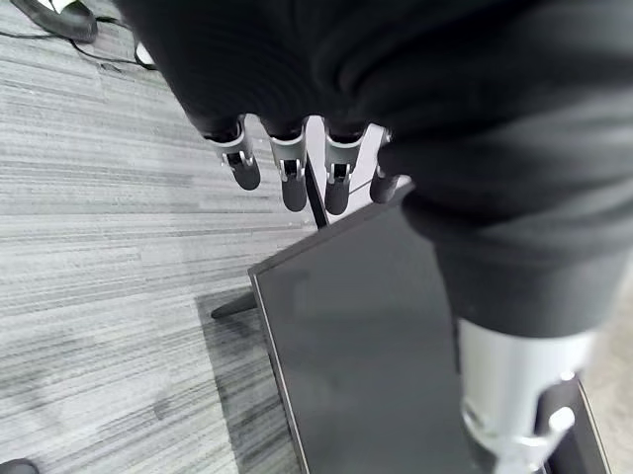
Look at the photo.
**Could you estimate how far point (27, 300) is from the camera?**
about 51.7 cm

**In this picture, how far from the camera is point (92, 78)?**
about 68.1 cm

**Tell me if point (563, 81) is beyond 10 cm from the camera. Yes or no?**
no

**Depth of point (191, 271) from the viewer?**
about 71.0 cm

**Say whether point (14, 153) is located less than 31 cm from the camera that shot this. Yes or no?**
no

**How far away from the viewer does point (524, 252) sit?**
about 6.1 cm

